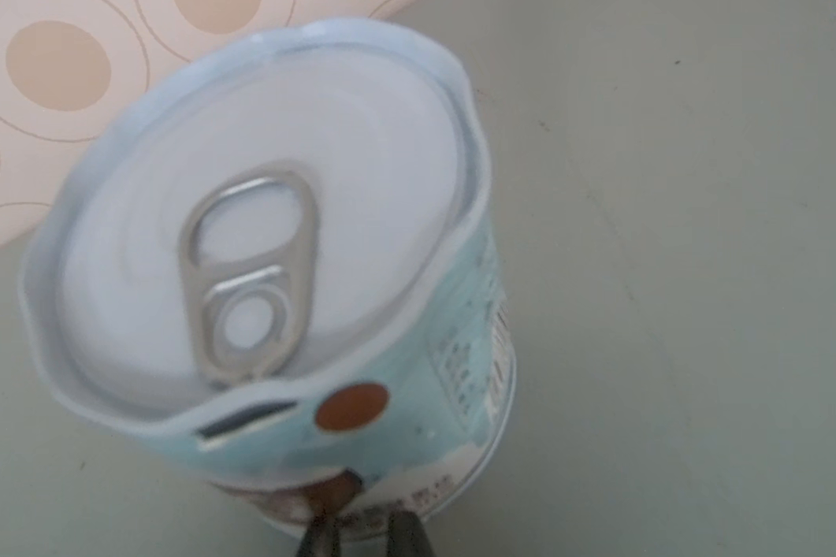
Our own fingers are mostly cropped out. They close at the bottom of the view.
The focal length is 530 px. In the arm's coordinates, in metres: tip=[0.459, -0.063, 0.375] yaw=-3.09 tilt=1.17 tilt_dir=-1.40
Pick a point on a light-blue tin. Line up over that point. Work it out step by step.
Light-blue tin: pixel (382, 428)
Spot straight below the gripper: (357, 541)
Offset right in the image ~ 0.013 m
Offset up in the image ~ 0.005 m
Image right, in the arm's axes = (cos(yaw), sin(yaw)) = (cos(-3.09), sin(-3.09)) = (-0.999, -0.052)
Image up, in the arm's axes = (-sin(yaw), cos(yaw)) = (0.052, -0.999)
Move = offset right * image right + offset up * image up = 0.013 * (-0.999, -0.052) + 0.005 * (0.052, -0.999) = (-0.013, -0.006) m
Target = tip + move = (0.459, -0.063) + (-0.013, -0.006) = (0.446, -0.069) m
Length of the move = sqrt((-0.013)**2 + (-0.006)**2) = 0.014 m
Lined up already (within 0.02 m)? 0.014 < 0.02, so yes
